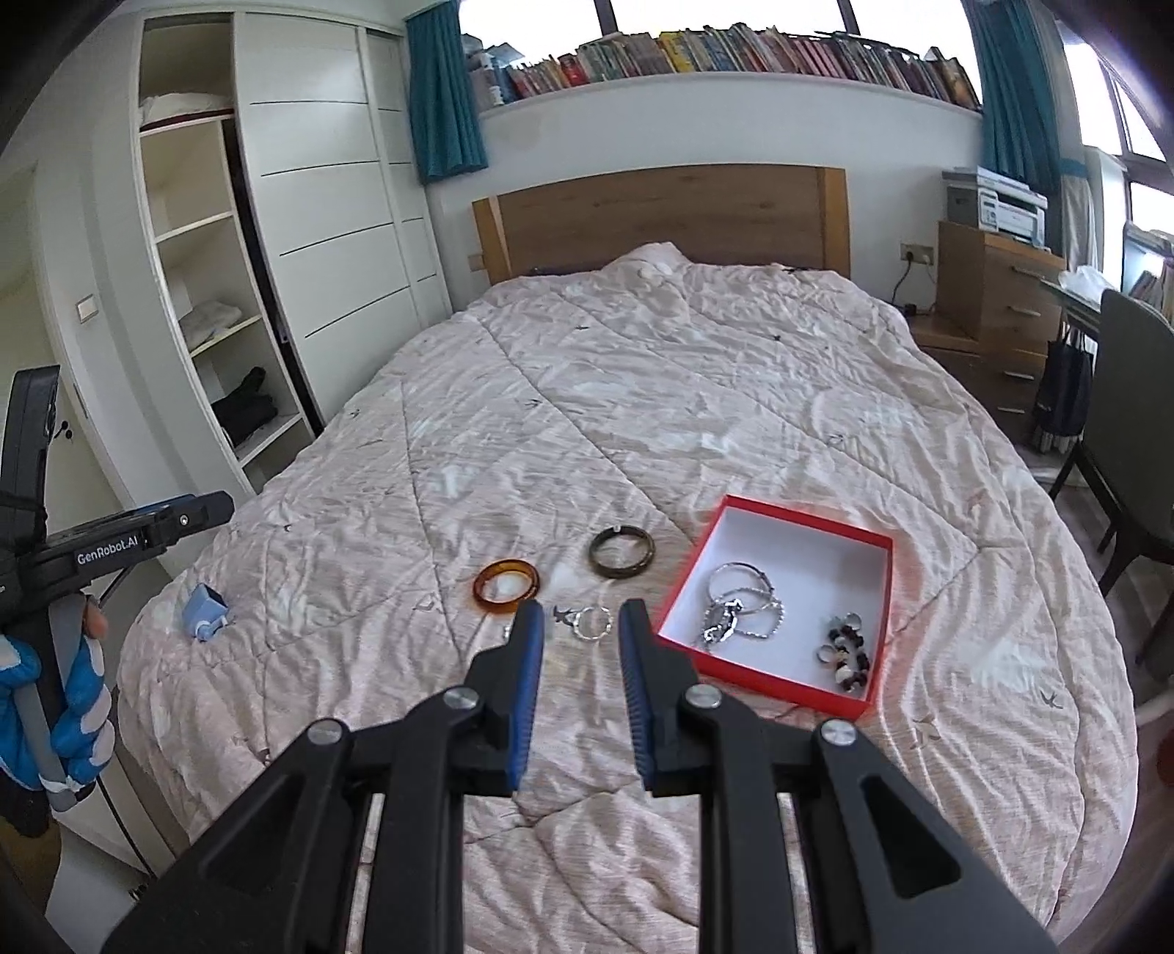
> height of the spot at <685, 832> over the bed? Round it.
~0.00 metres
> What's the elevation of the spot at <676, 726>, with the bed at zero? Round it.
~0.28 metres
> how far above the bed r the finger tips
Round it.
~0.26 metres
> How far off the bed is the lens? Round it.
~0.36 metres
